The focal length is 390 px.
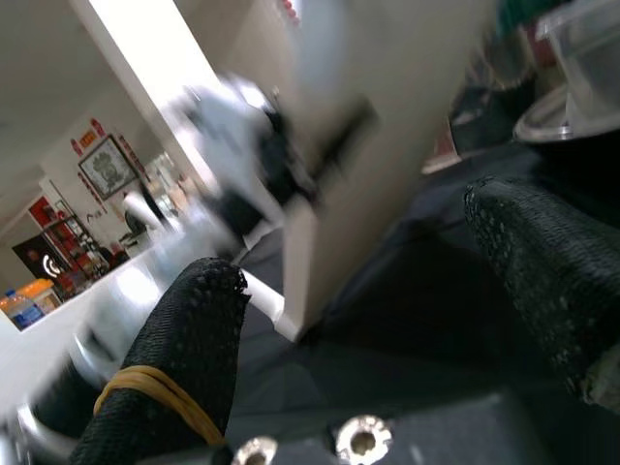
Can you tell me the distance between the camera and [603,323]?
6.2cm

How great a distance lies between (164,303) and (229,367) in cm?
2.0

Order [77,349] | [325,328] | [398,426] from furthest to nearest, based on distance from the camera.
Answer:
[325,328] > [77,349] > [398,426]

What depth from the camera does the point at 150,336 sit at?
73mm

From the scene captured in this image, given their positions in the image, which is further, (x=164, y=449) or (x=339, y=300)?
(x=339, y=300)

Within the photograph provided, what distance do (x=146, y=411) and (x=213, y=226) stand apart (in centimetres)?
21.5

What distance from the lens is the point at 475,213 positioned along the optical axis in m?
0.098

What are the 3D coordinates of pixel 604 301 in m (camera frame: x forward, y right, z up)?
(0.061, 0.046, -0.012)

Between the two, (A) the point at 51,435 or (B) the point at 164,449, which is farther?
(A) the point at 51,435

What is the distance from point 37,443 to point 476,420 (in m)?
0.337

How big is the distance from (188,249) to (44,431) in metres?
0.168

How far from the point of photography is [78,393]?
0.917 feet

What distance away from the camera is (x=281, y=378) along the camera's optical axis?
0.426m

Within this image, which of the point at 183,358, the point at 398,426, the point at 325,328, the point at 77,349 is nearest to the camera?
the point at 398,426

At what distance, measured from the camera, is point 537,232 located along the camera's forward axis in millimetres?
72

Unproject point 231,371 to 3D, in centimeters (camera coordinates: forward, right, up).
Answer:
(8.5, -1.7, -3.1)

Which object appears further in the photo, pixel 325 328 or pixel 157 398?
pixel 325 328

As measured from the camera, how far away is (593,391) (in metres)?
0.065

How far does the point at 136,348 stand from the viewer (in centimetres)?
7.2

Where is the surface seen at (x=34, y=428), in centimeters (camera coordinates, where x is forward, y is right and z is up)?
(27.9, -19.7, -14.4)

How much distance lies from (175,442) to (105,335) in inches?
9.56

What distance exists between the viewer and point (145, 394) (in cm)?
6.4

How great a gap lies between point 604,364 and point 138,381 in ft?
0.254
